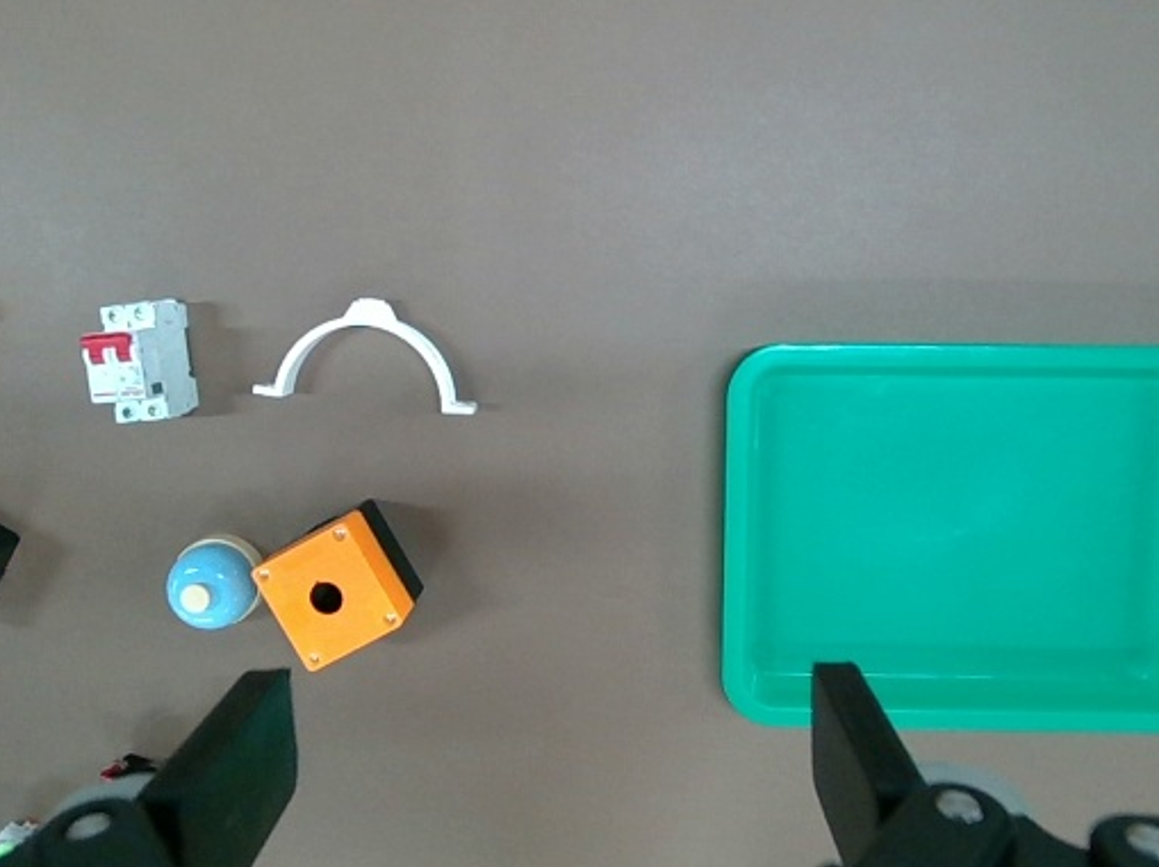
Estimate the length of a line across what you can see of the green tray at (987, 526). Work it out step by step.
Actual size: about 26.0 cm
Edge pixels: (976, 726), (981, 346)
Size in pixels = sqrt((981 - 976)^2 + (726 - 346)^2) = 380 px
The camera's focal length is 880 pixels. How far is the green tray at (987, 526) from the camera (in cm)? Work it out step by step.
Depth = focal length * actual size / size in pixels = 880 * 26.0 / 380 = 60.2 cm
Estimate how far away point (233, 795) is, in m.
0.12
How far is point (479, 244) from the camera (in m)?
0.60
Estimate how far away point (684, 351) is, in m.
0.60
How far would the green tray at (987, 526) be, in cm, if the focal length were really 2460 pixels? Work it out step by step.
Depth = focal length * actual size / size in pixels = 2460 * 26.0 / 380 = 168.3 cm
